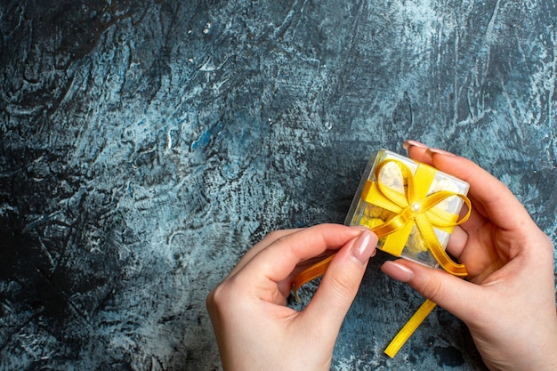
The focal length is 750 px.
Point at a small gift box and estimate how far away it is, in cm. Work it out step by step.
Location: (409, 208)
Opposite edges: (366, 167), (465, 271)
Span in pixels = √((465 - 366)² + (271 - 167)²) = 144 px
Actual span ≈ 7.2 cm
Depth = focal length × actual span / span in pixels = 750 × 7.2 / 144 = 37.5 cm
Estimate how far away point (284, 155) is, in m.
0.438
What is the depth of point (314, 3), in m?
0.441
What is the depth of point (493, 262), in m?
0.402
